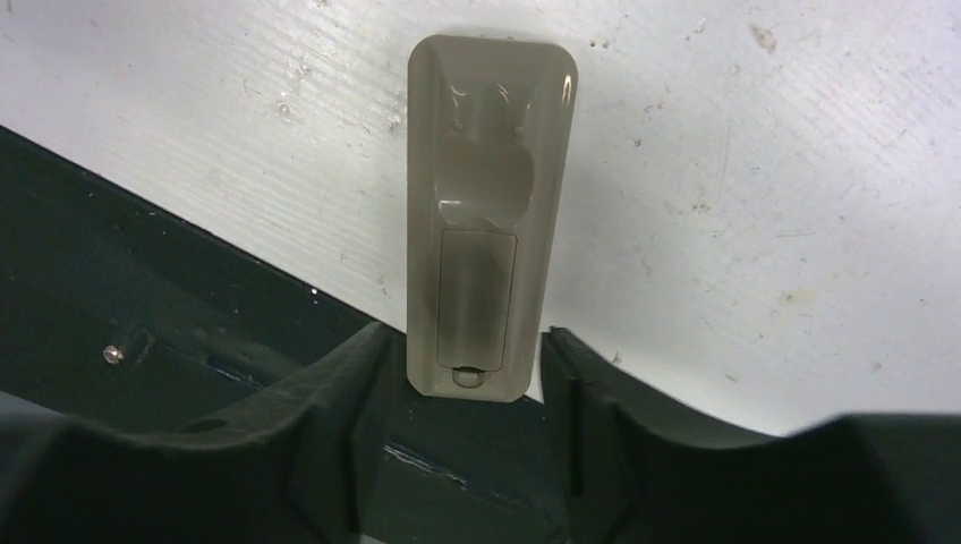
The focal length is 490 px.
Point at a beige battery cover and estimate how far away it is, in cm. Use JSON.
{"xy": [492, 87], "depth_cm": 13.8}
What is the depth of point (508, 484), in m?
0.246
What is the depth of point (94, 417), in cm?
23.5
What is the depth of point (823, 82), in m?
0.150
